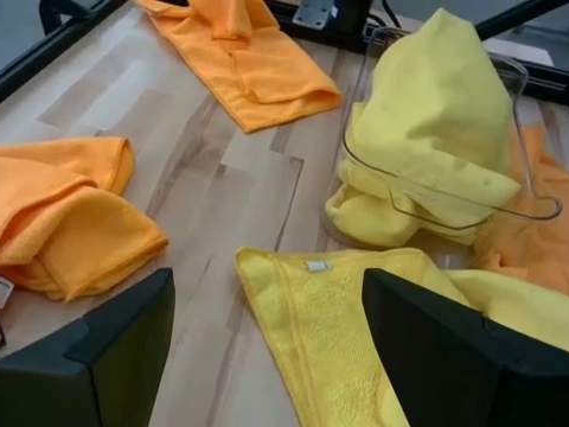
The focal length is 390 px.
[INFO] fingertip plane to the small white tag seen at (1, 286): 15 cm
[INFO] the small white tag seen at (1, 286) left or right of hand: left
